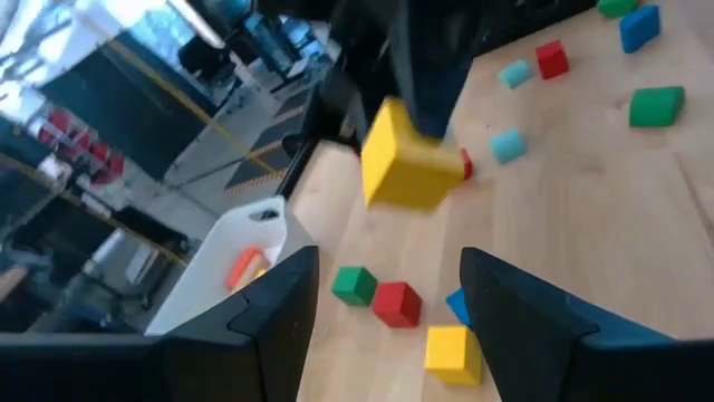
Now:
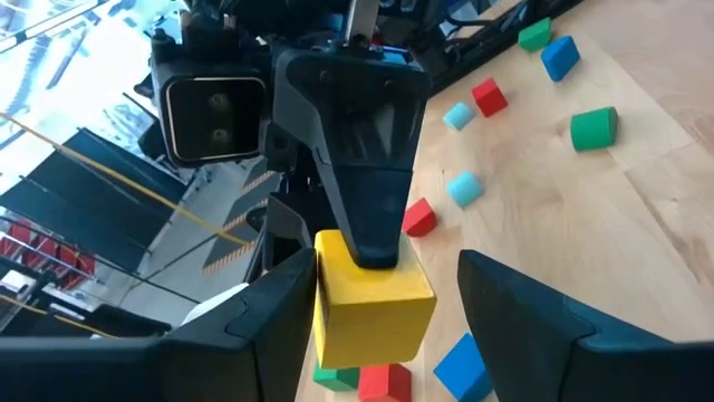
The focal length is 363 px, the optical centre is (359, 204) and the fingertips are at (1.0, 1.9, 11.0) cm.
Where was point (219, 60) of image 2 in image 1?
out of view
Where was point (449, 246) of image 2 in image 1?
[480, 194]
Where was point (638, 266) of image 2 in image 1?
[663, 239]
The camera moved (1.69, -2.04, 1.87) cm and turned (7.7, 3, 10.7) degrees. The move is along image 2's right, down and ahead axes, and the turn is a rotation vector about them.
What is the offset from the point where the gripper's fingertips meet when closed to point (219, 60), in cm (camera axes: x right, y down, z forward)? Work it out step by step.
In image 1: out of view, so can't triangulate
Depth by eye ~ 16.5 cm
Right of the camera = (x - centre x) * depth / focal length = (219 - 359) * 16.5 / 363 = -6.4 cm
Down from the camera = (y - centre y) * depth / focal length = (60 - 204) * 16.5 / 363 = -6.5 cm
From the fingertips = (right, down, depth) - fingertips = (-6.4, -6.5, 16.5) - (1.0, 1.9, 11.0) = (-7.4, -8.4, 5.5) cm
If I closed now, would that point be between the fingertips? no
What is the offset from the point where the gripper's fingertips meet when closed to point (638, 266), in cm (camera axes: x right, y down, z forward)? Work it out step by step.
In image 1: (663, 239)
Lens distortion: small
With the camera's turn undone = (663, 239) rotated by (-7.7, -3, -10.7) degrees = (641, 232)
Shift in y = 232 - 266 = -34 px
Pixels from centre = 232 - 204 = 28 px
Depth = (focal length * move down - pixels from centre * move ahead) / shift = (363 * (-2.04) - 28 * 1.87) / (-34) = (-740.52 - 52.36) / (-34) = -792.88 / (-34) = 23.3 cm
Right of the camera ~ 18.2 cm
Down from the camera ~ 4.0 cm
From the fingertips = (right, down, depth) - fingertips = (18.2, 4.0, 23.3) - (1.0, 1.9, 11.0) = (17.2, 2.1, 12.3) cm
If I closed now, would that point be between the fingertips? no
